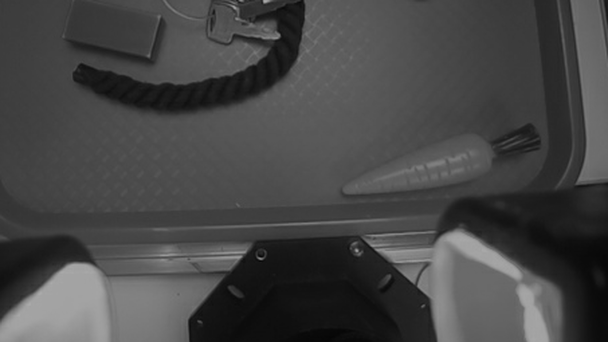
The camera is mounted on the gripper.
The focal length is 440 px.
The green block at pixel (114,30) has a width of 3.0 cm.
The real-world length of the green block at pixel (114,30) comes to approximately 6.4 cm.
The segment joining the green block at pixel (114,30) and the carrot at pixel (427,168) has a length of 22.1 cm.
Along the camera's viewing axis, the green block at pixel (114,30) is 28.9 cm out.
